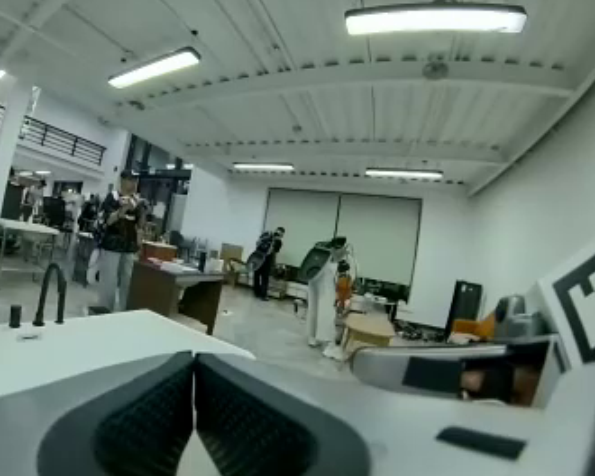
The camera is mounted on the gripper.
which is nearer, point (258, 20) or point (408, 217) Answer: point (258, 20)
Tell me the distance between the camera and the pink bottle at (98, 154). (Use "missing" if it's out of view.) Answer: missing
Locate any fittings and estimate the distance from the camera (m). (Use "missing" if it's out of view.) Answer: (44, 296), 0.75 m
